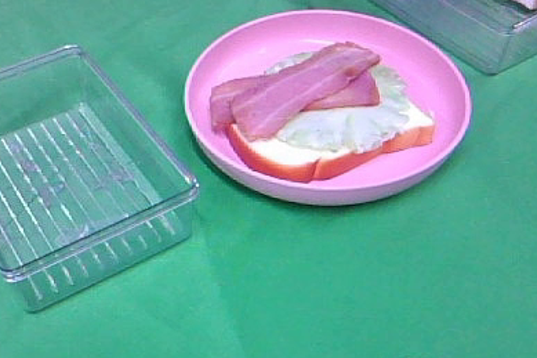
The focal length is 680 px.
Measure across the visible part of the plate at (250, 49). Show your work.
Physical span ≈ 20.7 cm
Edges: (185, 107), (471, 107)
Apparent span = 471 − 185 = 286 px
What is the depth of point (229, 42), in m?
0.56
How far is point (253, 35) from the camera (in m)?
0.57
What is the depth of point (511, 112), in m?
0.53
